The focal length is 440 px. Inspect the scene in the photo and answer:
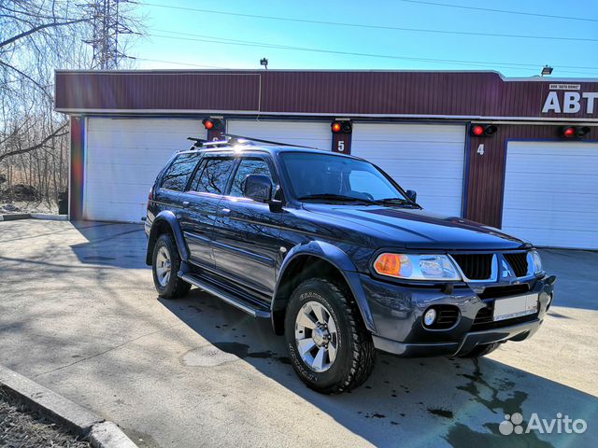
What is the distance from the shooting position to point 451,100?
11.9 m

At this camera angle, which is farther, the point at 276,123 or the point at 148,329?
the point at 276,123

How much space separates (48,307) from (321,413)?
3696 millimetres

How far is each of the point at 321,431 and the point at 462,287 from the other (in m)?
1.28

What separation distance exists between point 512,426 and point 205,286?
121 inches

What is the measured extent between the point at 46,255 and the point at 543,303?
326 inches

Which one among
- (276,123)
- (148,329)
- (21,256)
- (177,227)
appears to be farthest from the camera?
(276,123)

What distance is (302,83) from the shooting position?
12477mm

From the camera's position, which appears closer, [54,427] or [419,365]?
[54,427]

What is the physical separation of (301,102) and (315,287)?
1012cm

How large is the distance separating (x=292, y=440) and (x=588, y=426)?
6.63 feet

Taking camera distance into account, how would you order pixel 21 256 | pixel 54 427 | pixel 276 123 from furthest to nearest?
pixel 276 123 → pixel 21 256 → pixel 54 427

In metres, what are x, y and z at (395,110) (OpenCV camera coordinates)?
(2.68, -3.15, 12.12)

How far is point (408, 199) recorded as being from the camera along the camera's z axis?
182 inches

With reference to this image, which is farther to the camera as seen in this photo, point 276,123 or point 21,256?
point 276,123

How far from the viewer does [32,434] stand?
8.36ft

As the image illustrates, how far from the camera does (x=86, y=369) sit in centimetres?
350

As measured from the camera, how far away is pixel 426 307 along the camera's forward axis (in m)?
2.69

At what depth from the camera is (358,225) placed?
3098mm

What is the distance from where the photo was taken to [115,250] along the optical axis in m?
9.16

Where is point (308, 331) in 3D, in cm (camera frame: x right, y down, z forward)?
(8, 83, 336)

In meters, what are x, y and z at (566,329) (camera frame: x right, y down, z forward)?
(3.14, 1.23, 5.13)

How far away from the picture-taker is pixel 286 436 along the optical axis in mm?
2697
